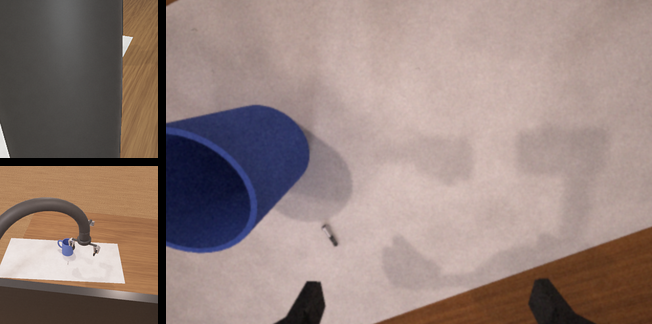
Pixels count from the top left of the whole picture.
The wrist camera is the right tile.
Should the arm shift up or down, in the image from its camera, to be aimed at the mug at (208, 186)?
The answer is up.
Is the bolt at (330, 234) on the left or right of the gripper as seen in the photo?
Left, as far as I can tell.
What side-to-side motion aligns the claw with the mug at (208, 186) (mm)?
Maybe 143 mm to the left.
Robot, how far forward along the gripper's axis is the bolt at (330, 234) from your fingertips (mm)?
86 mm ahead.
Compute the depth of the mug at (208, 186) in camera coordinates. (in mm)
It's roughly 166 mm from the lens.
